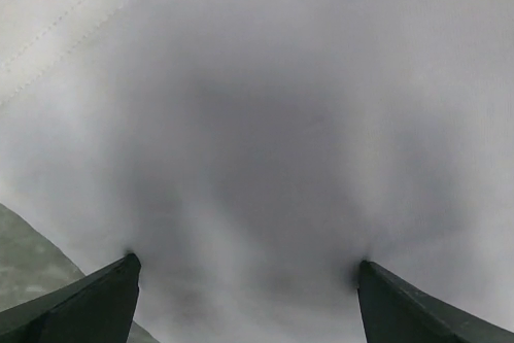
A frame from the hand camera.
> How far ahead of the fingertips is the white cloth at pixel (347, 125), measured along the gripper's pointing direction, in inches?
0.6 in
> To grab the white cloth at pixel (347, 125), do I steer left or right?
right
